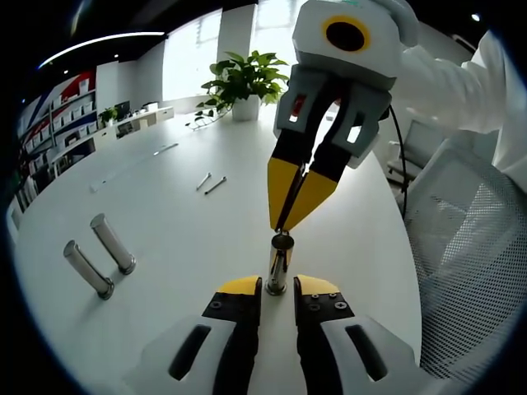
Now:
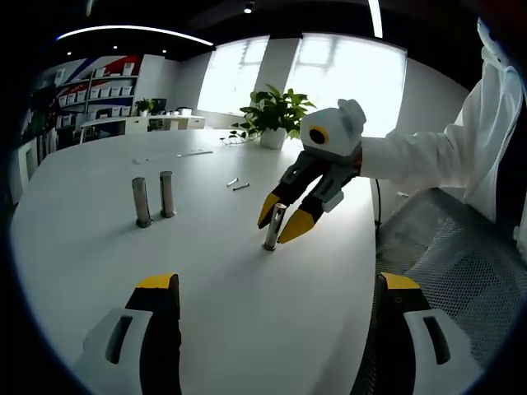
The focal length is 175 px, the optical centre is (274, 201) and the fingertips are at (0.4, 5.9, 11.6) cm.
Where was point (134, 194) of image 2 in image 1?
[72, 265]
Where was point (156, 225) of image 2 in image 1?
[120, 287]
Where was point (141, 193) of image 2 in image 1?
[78, 263]
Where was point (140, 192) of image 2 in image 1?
[76, 261]
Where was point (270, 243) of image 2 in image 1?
[278, 285]
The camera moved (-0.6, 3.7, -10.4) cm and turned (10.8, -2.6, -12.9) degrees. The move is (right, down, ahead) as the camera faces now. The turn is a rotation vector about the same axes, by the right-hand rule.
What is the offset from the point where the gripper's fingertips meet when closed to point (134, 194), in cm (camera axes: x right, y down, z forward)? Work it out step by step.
In image 1: (72, 265)
Lens distortion: too large to triangulate
Depth by eye ≈ 16.7 cm
Right of the camera ≈ -17.6 cm
Down from the camera ≈ -0.8 cm
Offset = (right, down, depth) − fingertips = (-17.6, -0.8, 16.7) − (0.4, 5.9, 11.6) = (-18.0, -6.7, 5.1) cm
Would the fingertips close on that exact spot? no
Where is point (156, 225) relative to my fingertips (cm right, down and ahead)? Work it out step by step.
In image 1: (120, 287)
Lens distortion: too large to triangulate
Depth by eye ≈ 19.9 cm
Right of the camera ≈ -16.1 cm
Down from the camera ≈ 3.3 cm
Offset = (right, down, depth) − fingertips = (-16.1, 3.3, 19.9) − (0.4, 5.9, 11.6) = (-16.5, -2.6, 8.3) cm
Would the fingertips close on that exact spot? no
